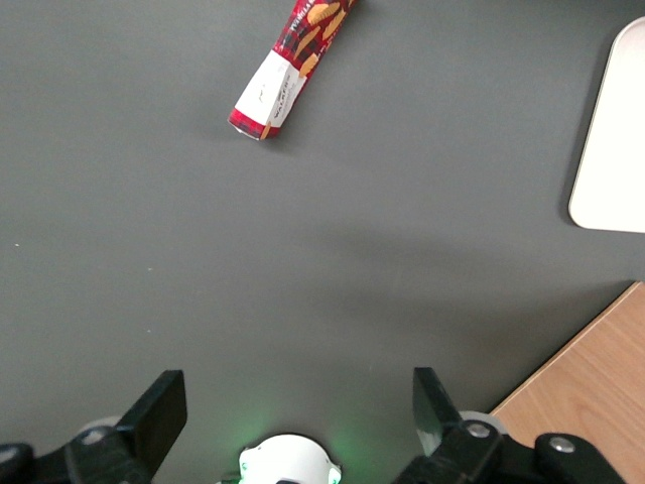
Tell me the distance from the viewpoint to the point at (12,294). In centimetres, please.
63.6 centimetres from the camera.
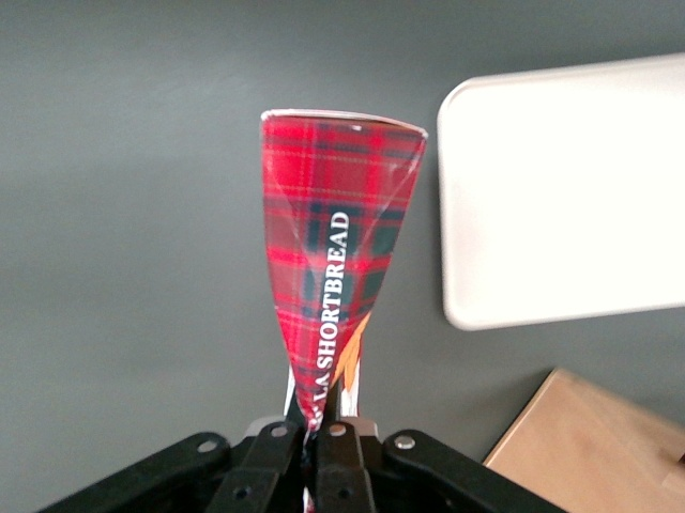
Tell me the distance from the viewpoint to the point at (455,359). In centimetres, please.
50.5 centimetres from the camera.
